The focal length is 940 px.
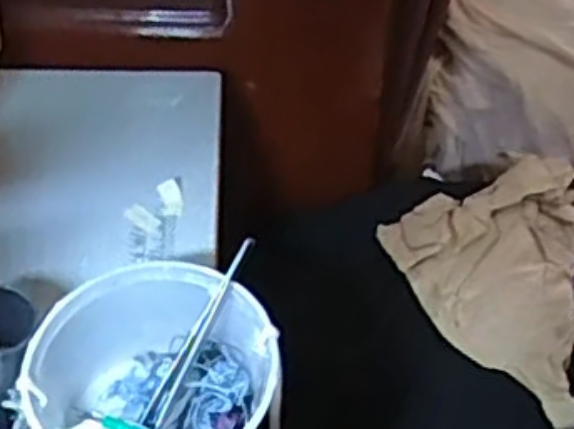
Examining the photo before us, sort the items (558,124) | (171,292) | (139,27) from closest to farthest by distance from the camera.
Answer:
(171,292) → (139,27) → (558,124)

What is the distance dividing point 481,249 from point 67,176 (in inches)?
11.39

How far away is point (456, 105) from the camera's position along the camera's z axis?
0.996 meters

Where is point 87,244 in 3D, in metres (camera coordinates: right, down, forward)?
(-0.118, 0.018, 0.564)

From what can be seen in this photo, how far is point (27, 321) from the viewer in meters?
0.462

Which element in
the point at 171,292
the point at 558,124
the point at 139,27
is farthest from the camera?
the point at 558,124

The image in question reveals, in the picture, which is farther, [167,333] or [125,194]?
[125,194]

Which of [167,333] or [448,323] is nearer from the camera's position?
[167,333]

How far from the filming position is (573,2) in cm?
98.9

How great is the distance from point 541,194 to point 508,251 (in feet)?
0.205

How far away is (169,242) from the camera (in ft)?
1.886

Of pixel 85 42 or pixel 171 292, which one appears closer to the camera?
pixel 171 292

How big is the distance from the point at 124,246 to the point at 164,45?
17.9 cm

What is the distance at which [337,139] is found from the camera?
2.369ft

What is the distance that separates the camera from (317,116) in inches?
27.96

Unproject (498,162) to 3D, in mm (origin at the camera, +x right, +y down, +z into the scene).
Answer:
(226, -56, 999)

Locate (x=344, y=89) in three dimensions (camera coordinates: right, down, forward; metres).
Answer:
(0.043, -0.093, 0.700)

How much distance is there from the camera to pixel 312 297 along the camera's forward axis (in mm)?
721

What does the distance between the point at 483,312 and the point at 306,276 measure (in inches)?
5.81

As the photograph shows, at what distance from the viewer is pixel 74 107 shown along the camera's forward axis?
0.640 metres

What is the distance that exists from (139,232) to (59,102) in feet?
0.417

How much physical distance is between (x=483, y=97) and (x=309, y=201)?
12.98 inches

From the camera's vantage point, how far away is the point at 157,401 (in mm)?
481
